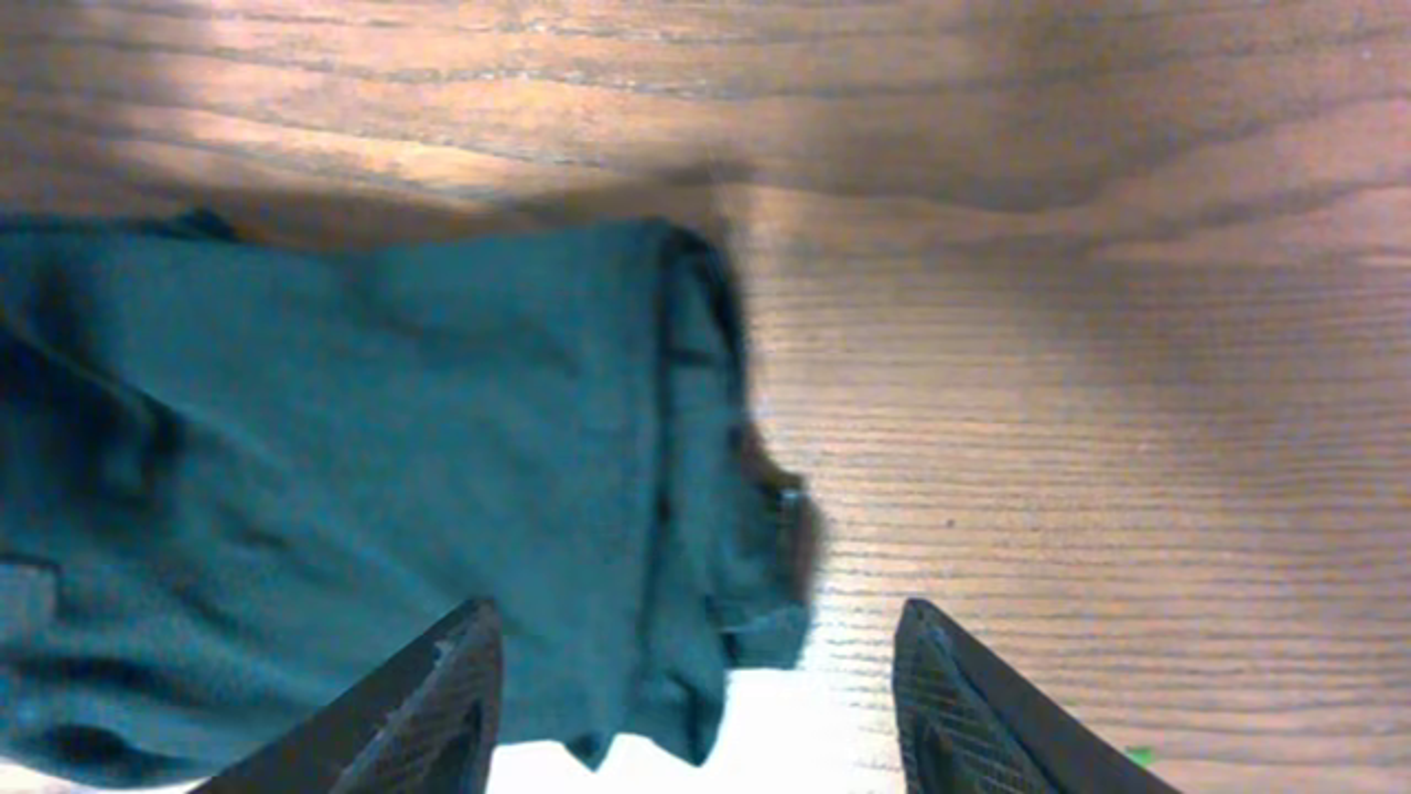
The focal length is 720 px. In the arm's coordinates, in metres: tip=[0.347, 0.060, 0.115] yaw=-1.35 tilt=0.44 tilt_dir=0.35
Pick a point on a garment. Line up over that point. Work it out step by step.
Garment: pixel (336, 442)
Spot straight below the gripper: (723, 515)
Error right in the image ≈ -0.117 m
Error up in the image ≈ 0.020 m
Image right, in the arm's axes = (cos(yaw), sin(yaw)) = (cos(-1.35), sin(-1.35)) = (0.219, -0.976)
Image up, in the arm's axes = (-sin(yaw), cos(yaw)) = (0.976, 0.219)
Move = error right × image right + error up × image up = -0.117 × (0.219, -0.976) + 0.020 × (0.976, 0.219) = (-0.006, 0.119) m
Target = tip + move = (0.347, 0.060) + (-0.006, 0.119) = (0.341, 0.179) m
Length of the move = √((-0.006)² + 0.119²) = 0.119 m
Already lined up (within 0.02 m)? 0.119 ≥ 0.02, so no
